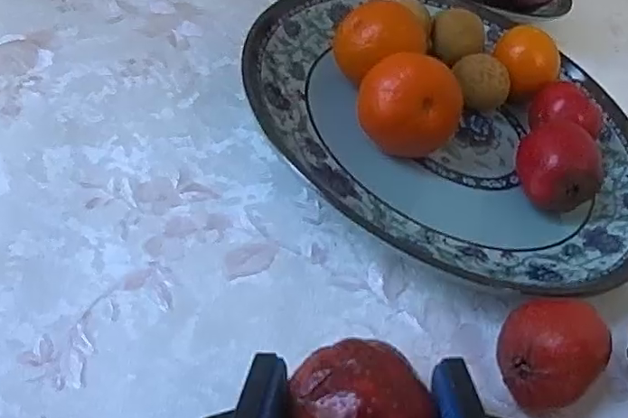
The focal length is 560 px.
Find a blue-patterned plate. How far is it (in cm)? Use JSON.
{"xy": [454, 206], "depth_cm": 18.4}
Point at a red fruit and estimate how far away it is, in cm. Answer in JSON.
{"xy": [359, 405], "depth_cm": 10.4}
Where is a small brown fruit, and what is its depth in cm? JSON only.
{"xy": [484, 79], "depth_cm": 21.0}
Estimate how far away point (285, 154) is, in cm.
15.5
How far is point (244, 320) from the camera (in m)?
0.142
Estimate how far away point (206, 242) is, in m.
0.153
